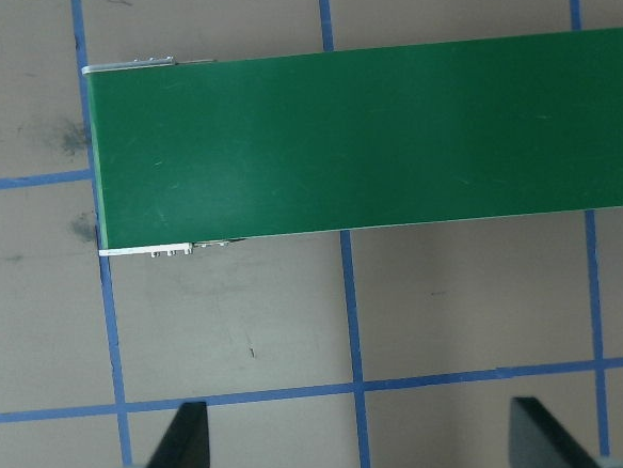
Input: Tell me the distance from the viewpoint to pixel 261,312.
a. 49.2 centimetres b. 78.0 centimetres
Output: a. 49.2 centimetres
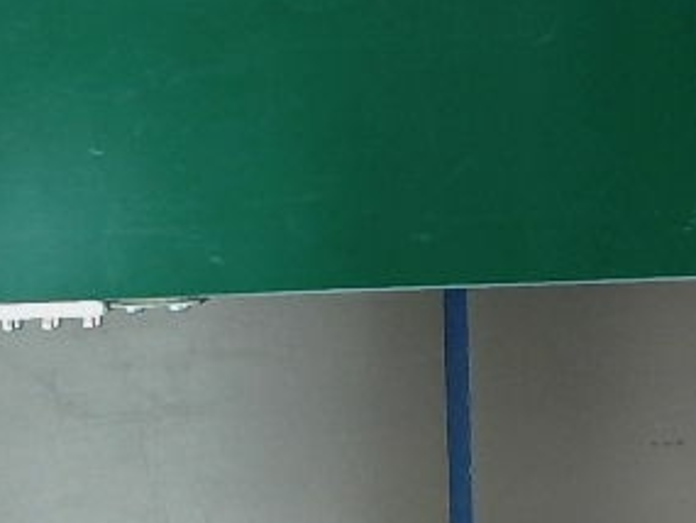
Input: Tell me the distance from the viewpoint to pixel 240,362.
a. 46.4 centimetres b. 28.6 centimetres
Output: a. 46.4 centimetres
